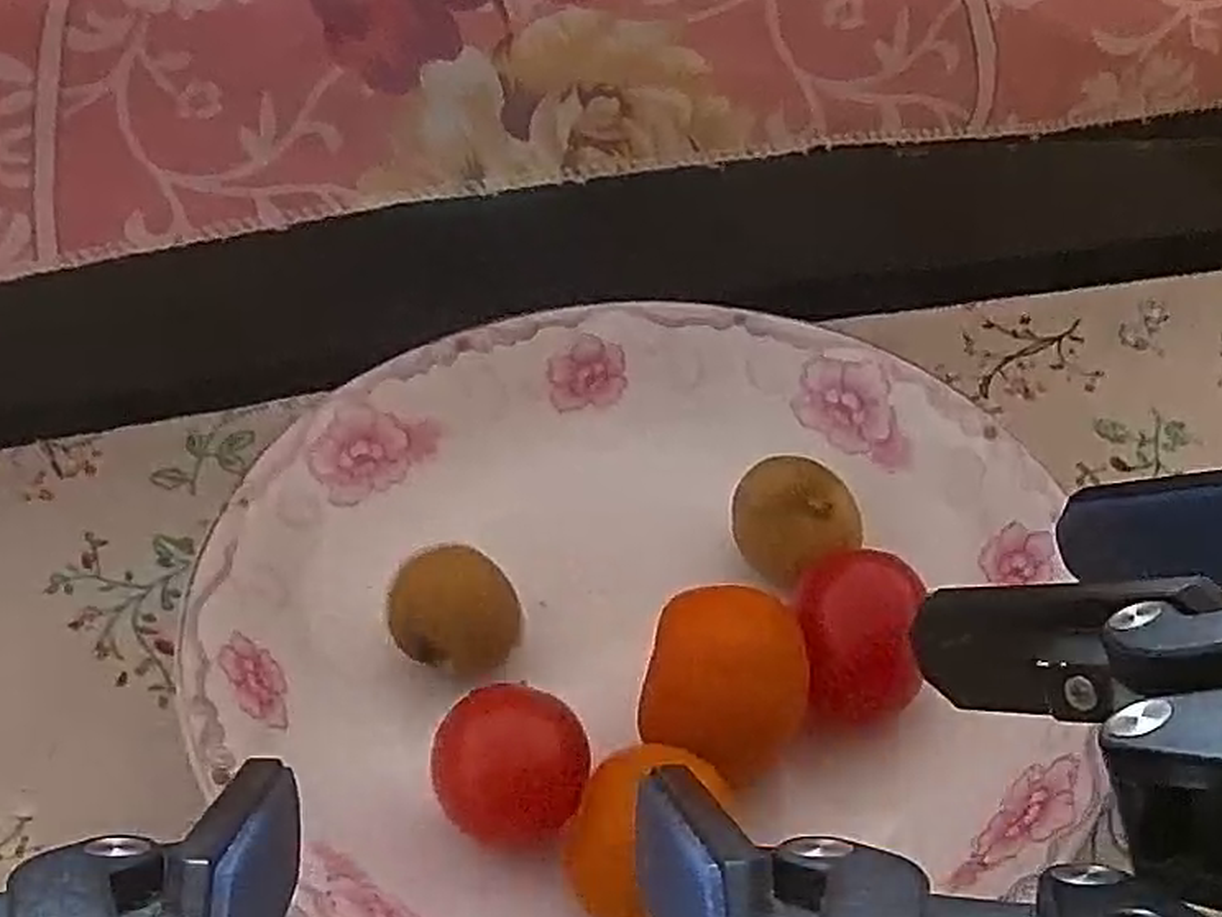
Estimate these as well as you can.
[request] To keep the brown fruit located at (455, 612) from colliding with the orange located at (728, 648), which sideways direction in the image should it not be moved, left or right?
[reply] Right
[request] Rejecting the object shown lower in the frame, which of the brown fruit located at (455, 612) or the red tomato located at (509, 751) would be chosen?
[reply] The brown fruit
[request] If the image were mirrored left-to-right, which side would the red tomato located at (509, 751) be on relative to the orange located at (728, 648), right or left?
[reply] Right
